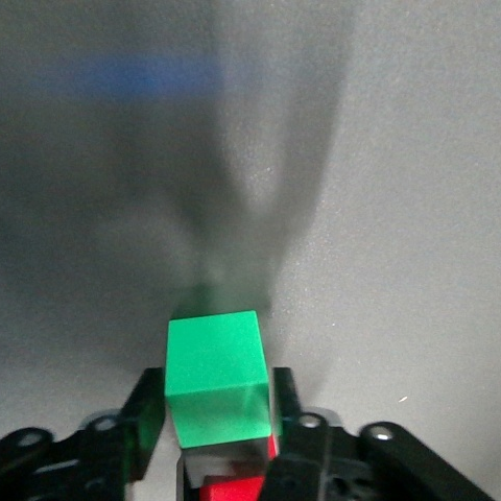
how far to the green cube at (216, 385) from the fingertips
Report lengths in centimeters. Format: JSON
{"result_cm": 3.9}
